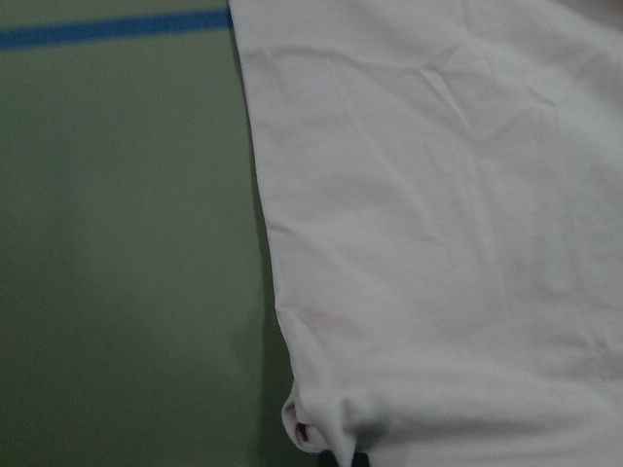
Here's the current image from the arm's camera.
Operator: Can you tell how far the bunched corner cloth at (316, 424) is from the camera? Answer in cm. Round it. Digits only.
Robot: 17
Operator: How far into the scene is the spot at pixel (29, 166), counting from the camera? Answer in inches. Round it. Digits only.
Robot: 9
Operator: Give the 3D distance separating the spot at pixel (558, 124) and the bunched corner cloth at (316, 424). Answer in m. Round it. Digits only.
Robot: 0.18
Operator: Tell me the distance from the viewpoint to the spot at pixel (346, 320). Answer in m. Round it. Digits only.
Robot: 0.20
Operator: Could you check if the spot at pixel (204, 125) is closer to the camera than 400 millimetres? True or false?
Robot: True
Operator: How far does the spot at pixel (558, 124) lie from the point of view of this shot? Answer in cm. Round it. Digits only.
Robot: 22
